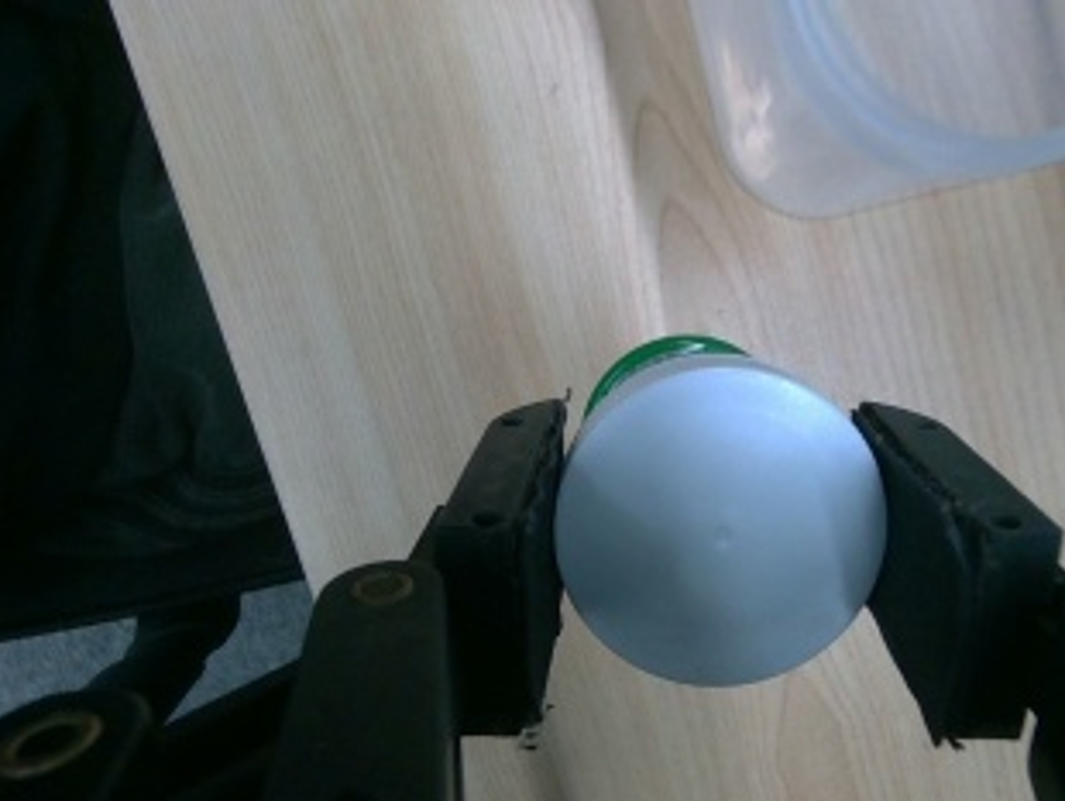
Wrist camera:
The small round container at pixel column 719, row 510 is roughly 4.0cm across.
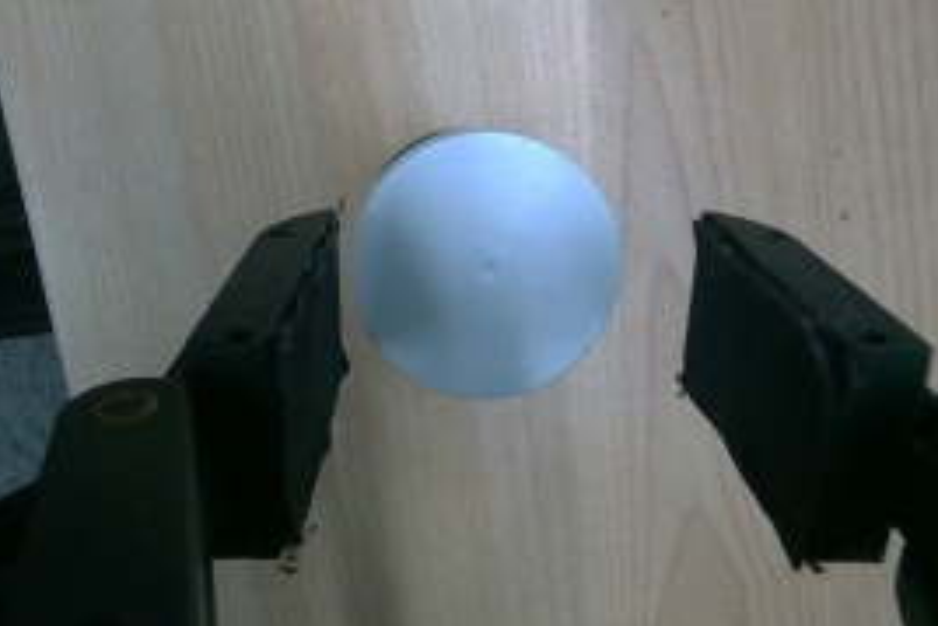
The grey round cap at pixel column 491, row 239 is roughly 3.9cm across.
